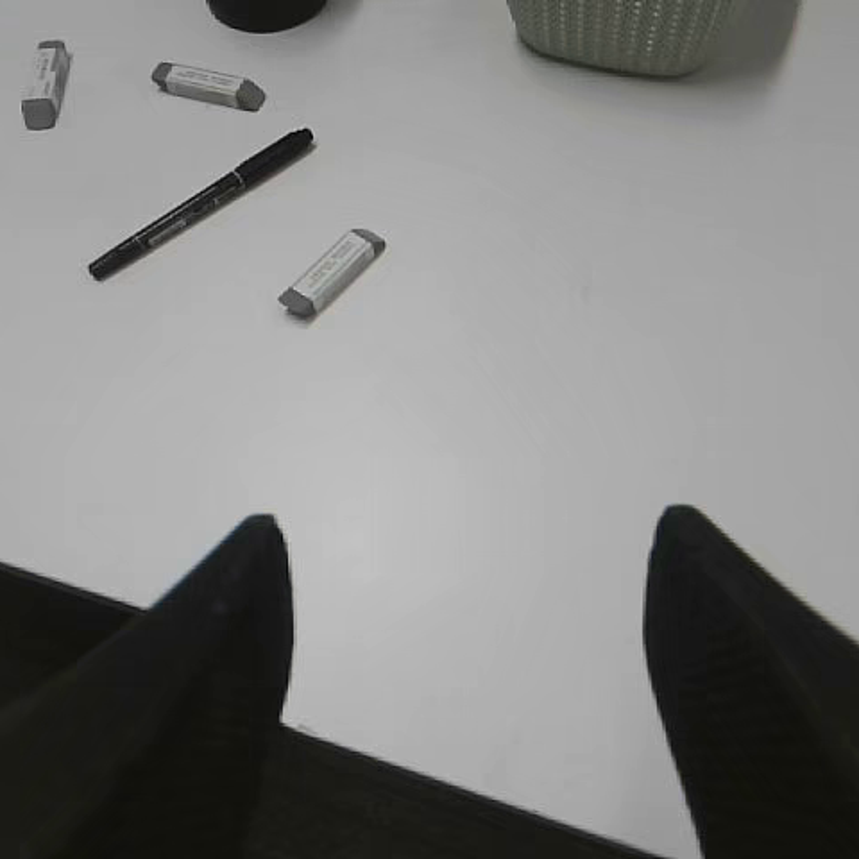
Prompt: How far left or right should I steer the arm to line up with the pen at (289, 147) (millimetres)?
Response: left by 92

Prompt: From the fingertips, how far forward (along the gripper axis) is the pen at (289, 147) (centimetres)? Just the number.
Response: 39.3

